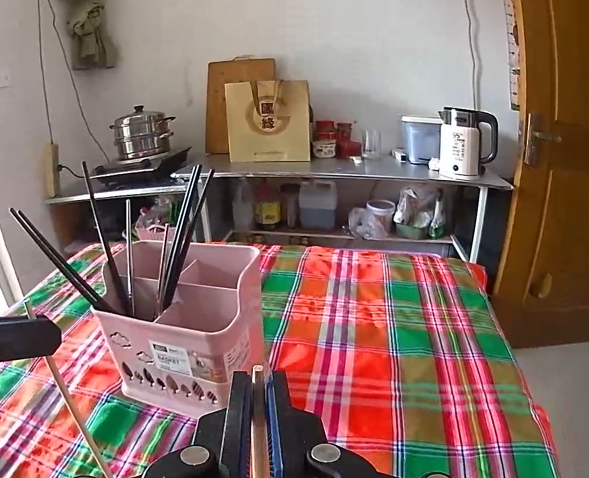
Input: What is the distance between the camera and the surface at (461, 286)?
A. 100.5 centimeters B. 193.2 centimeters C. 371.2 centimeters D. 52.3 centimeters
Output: D.
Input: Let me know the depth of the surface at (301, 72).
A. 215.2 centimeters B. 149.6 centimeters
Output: B.
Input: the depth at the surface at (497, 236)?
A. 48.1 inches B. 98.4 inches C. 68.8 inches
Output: A.
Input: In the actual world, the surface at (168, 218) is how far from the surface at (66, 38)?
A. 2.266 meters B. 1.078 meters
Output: B.
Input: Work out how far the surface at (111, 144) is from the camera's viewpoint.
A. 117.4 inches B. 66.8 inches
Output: B.
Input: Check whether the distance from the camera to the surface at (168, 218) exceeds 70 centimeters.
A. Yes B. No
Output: A.
